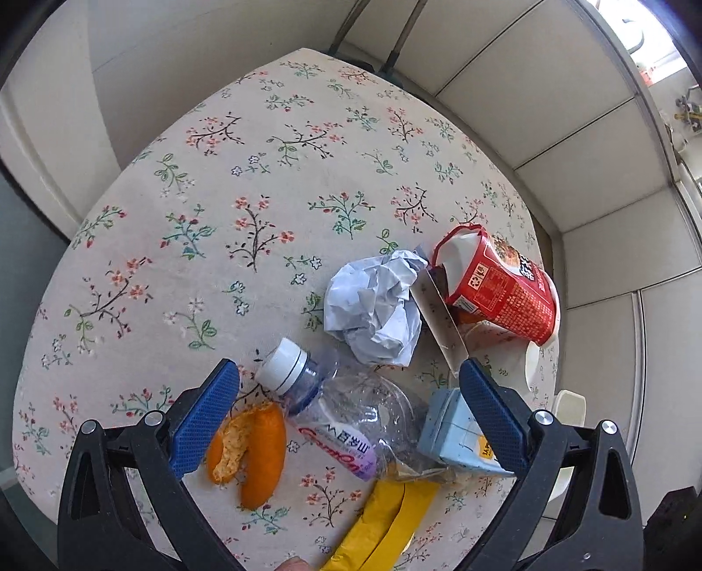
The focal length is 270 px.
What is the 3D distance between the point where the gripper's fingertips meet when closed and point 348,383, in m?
0.048

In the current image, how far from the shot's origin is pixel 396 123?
0.899ft

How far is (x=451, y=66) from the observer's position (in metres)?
0.582

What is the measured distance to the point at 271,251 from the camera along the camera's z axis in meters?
0.190

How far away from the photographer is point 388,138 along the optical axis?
264mm

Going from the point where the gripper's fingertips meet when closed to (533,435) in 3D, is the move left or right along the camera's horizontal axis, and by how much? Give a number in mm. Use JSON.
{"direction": "right", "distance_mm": 54}

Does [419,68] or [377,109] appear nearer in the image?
[377,109]

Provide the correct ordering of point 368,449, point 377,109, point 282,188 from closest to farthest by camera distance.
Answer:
point 368,449
point 282,188
point 377,109

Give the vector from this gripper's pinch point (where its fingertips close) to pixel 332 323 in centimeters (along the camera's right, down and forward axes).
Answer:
(-1.2, -1.1, 4.5)

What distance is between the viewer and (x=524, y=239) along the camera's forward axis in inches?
13.97

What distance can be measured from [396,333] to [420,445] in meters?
0.084

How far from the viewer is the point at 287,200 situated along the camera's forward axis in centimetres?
20.4

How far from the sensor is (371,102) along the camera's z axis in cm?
27.0

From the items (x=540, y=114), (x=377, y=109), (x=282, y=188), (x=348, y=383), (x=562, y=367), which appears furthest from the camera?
(x=562, y=367)

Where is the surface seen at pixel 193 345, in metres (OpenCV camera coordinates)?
(-0.102, 0.038, 0.151)

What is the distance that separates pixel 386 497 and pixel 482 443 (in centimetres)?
8.8

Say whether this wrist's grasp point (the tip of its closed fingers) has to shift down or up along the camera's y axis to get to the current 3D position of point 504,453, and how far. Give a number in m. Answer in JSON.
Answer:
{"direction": "down", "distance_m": 0.018}

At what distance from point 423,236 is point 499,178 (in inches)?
8.90

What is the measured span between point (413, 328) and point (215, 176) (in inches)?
7.38

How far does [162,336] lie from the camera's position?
14.3cm

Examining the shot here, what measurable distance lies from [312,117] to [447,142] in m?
0.182

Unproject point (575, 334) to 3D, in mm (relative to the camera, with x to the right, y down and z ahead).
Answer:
(782, 166, 691)

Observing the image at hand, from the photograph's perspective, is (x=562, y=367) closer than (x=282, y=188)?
No

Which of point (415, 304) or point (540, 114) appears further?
point (540, 114)

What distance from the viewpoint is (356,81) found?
0.276m

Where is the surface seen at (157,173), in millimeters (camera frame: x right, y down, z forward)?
(-151, -89, 158)

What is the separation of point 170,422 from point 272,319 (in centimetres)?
11.9
